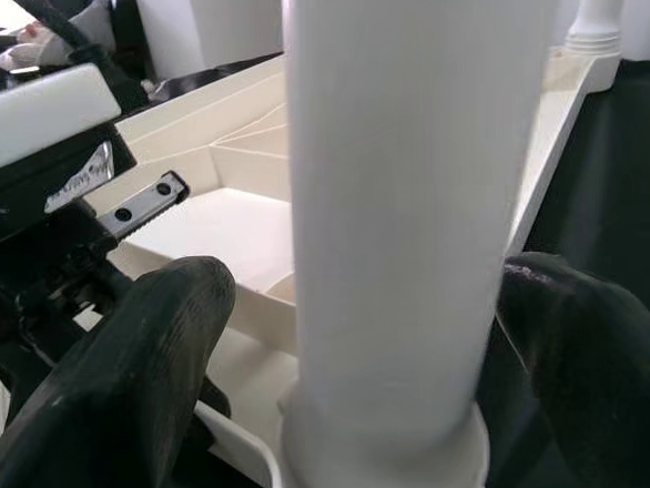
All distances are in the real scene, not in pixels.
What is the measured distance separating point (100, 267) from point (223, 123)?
0.946 ft

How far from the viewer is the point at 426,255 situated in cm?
6.5

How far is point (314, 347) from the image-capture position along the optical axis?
0.080 metres

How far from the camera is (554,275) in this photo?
77 mm

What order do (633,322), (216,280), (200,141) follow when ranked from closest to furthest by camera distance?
(633,322) < (216,280) < (200,141)

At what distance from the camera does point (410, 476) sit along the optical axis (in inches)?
3.35

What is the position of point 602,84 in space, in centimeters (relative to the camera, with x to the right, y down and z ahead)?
(27.5, -15.7, 43.8)

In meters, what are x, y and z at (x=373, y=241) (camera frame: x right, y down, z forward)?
(0.007, 0.000, 0.065)

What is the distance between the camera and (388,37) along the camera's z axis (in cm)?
5.5

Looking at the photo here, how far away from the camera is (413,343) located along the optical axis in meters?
0.072

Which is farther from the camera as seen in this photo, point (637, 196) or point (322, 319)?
point (637, 196)

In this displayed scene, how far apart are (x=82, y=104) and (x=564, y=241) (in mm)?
243

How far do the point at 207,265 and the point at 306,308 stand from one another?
0.076 feet

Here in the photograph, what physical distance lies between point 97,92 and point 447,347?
108 mm

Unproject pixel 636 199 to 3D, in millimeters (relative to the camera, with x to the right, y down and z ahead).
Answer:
(192, -28, 275)

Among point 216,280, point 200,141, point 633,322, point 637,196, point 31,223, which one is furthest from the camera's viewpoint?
point 200,141

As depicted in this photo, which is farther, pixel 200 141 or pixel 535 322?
pixel 200 141

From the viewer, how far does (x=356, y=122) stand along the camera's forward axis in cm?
6.0

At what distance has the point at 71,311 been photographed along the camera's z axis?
0.156m

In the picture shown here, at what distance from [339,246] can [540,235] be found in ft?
0.753

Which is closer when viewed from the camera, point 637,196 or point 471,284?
point 471,284

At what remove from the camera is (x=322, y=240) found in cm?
6.8
